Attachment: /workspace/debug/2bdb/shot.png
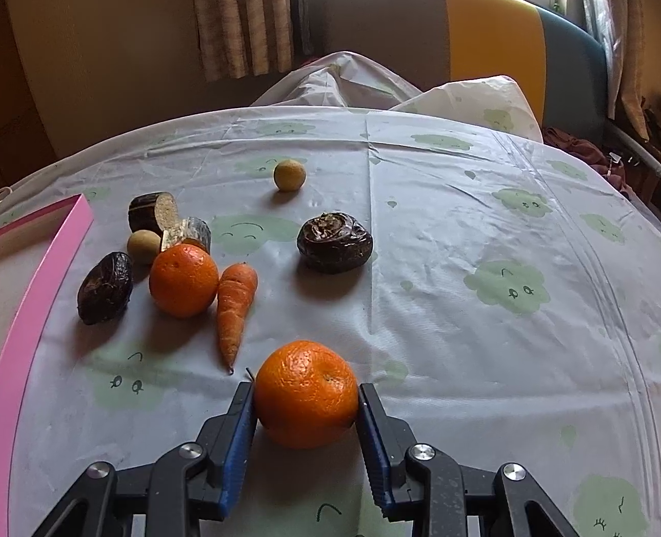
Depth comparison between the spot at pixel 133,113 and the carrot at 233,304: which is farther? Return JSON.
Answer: {"value": "spot at pixel 133,113"}
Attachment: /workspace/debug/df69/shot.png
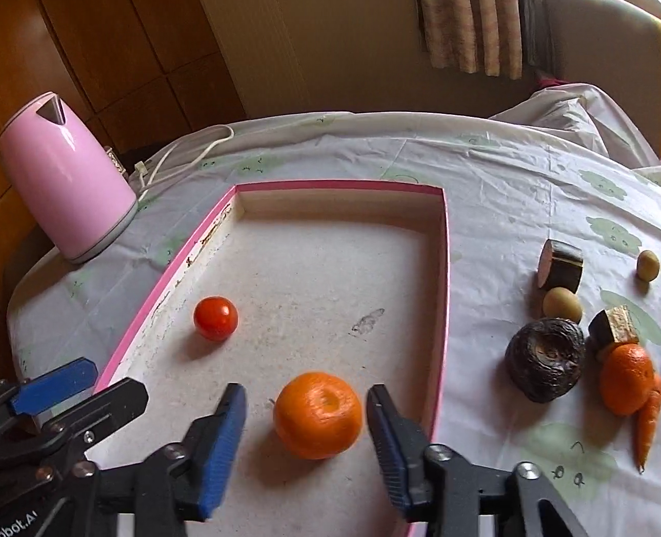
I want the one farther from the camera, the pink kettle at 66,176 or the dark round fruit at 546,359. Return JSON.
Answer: {"value": "pink kettle"}
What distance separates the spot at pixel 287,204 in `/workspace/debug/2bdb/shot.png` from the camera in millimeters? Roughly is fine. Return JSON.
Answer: {"value_mm": 237}
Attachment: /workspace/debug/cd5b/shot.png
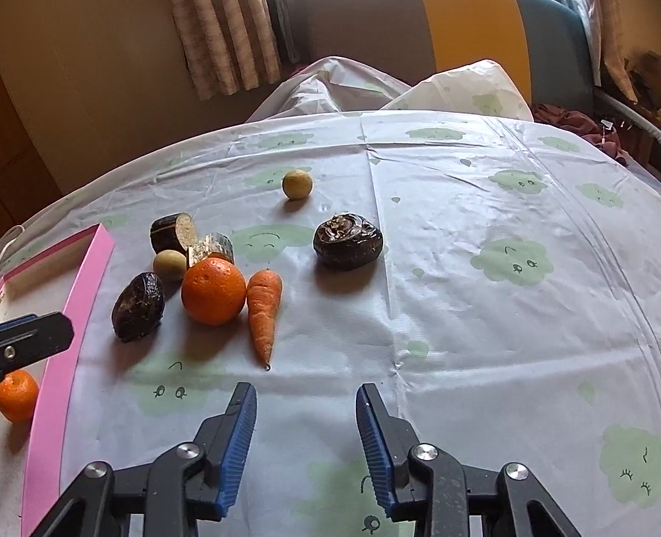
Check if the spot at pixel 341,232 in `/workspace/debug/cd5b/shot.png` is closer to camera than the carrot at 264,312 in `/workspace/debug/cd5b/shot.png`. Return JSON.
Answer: {"value": false}
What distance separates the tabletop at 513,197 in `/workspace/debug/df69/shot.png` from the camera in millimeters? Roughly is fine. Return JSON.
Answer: {"value_mm": 254}
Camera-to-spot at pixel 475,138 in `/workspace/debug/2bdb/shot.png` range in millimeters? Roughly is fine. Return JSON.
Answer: {"value_mm": 344}
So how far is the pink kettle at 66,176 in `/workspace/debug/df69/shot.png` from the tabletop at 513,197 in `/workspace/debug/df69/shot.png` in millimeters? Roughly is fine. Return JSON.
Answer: {"value_mm": 495}
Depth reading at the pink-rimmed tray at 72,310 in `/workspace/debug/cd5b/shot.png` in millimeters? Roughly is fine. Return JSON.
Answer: {"value_mm": 177}
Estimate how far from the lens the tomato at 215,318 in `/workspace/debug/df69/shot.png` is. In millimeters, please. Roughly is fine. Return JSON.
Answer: {"value_mm": 180}
